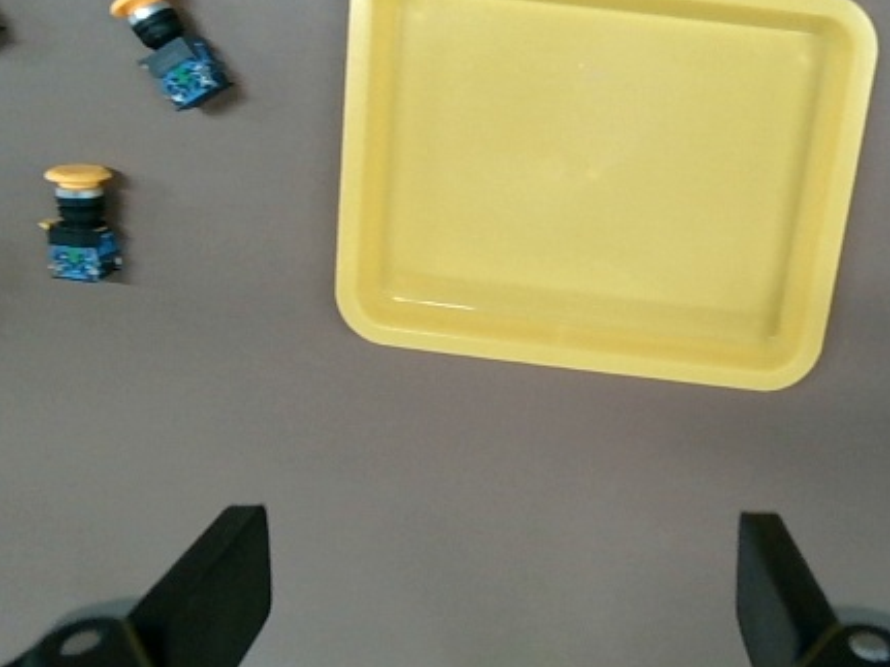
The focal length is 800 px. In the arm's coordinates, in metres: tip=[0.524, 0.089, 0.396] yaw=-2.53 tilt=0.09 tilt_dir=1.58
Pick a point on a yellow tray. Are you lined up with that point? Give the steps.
Yellow tray: pixel (601, 164)
Spot straight below the gripper: (571, 218)
Gap right in the image ≈ 0.021 m
Gap up in the image ≈ 0.038 m
Image right, in the arm's axes = (cos(yaw), sin(yaw)) = (cos(-2.53), sin(-2.53)) = (-0.819, -0.574)
Image up, in the arm's axes = (-sin(yaw), cos(yaw)) = (0.574, -0.819)
Move = gap right * image right + gap up * image up = 0.021 * (-0.819, -0.574) + 0.038 * (0.574, -0.819) = (0.005, -0.043) m
Target = tip + move = (0.524, 0.089) + (0.005, -0.043) = (0.529, 0.046) m
Distance to move = sqrt(0.005^2 + (-0.043)^2) = 0.043 m
Lined up (within 0.02 m)? 0.043 >= 0.02, so no
